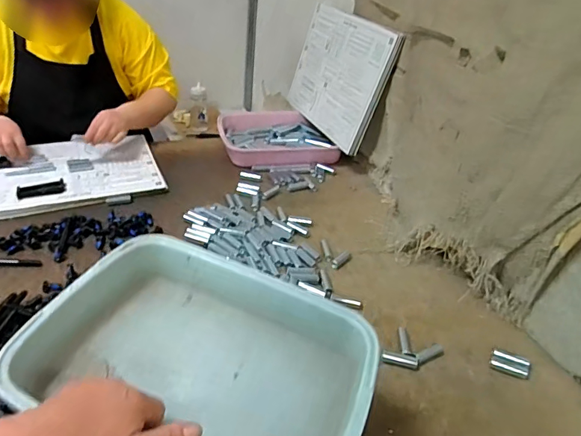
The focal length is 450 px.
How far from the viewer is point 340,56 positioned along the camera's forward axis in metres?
1.15

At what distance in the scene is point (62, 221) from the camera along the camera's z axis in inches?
33.24

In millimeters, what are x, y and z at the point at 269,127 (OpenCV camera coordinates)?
(-60, -259, 1290)

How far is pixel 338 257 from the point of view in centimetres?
84.6

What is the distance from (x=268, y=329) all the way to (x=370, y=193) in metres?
0.61

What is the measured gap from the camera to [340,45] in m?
1.16

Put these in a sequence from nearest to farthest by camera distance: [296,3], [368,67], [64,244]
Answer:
[64,244]
[368,67]
[296,3]

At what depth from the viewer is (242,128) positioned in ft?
4.21

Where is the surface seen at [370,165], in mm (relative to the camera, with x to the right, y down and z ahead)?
(206, -136, 1169)

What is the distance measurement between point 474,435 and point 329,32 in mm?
989

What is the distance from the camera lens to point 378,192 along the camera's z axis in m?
1.08

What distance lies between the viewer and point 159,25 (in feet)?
6.89

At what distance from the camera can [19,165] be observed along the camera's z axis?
100.0 centimetres

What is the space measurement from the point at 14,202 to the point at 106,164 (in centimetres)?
22.3

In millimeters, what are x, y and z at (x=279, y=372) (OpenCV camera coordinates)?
(-12, 163, 484)

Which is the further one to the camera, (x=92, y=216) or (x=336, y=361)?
(x=92, y=216)

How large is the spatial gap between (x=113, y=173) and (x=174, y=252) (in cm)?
57.3

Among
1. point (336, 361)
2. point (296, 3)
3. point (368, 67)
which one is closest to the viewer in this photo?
point (336, 361)

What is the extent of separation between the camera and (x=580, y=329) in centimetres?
66.4

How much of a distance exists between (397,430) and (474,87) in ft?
1.72

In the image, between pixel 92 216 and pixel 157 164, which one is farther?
pixel 157 164

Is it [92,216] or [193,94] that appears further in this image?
[193,94]

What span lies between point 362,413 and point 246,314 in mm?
186
